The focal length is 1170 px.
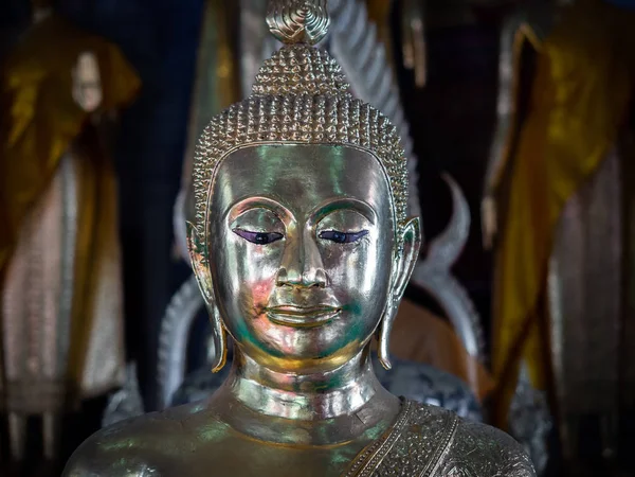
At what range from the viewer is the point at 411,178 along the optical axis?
272cm

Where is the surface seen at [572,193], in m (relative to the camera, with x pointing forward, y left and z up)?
(3.39, -0.73, 0.13)

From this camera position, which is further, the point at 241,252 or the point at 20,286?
the point at 20,286

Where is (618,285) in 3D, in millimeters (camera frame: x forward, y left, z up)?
(3447, -884, -138)

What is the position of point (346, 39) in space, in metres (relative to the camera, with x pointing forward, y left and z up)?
(3.00, -0.07, 0.51)

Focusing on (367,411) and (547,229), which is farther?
(547,229)

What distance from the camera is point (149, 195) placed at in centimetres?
382

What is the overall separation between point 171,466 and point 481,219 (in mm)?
2253

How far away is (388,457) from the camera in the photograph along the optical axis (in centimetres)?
156

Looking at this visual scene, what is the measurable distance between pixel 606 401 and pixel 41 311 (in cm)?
171

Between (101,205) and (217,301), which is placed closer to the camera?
(217,301)

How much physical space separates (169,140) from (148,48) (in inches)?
12.3

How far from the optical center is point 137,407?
2680 millimetres

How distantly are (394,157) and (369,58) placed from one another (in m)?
1.43

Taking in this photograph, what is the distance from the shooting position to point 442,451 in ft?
5.18

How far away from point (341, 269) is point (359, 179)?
0.44ft

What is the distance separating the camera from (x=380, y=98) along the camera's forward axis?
2.98 m

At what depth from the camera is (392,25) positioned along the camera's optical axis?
3.73 meters

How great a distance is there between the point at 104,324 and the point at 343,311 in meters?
2.25

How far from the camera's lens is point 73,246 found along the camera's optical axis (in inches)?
141

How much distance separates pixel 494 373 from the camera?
3.48 meters
